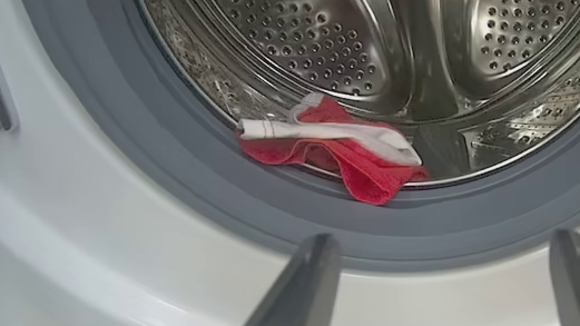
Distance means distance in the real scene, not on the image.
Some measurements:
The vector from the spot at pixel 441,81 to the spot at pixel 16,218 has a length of 41.1cm.
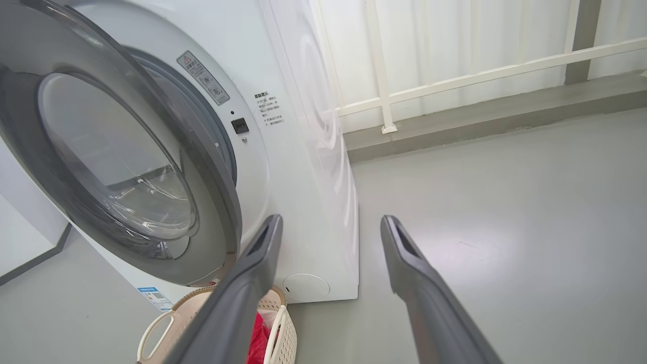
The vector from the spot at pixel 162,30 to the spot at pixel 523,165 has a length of 99.2cm.
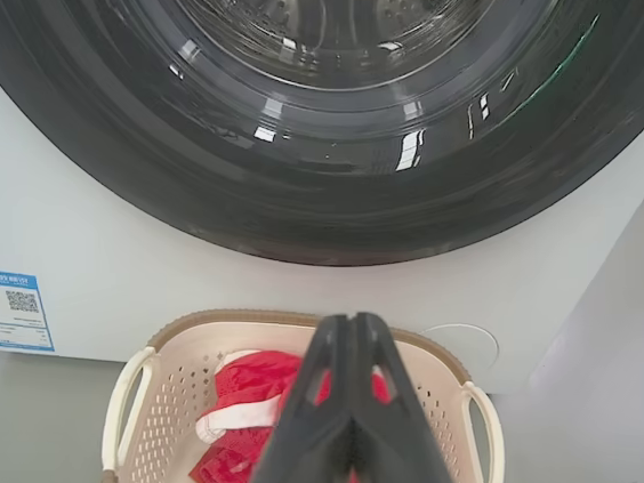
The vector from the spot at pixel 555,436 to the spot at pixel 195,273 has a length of 43.0cm.
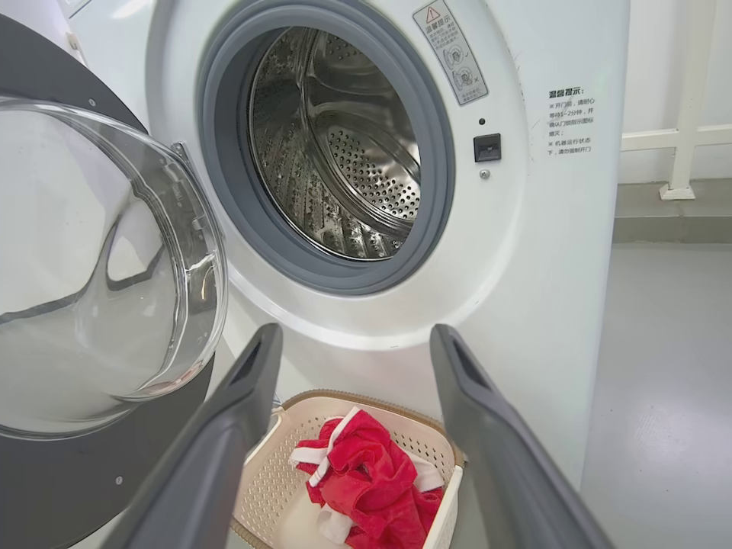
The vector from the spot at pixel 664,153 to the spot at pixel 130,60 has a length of 110.9cm.
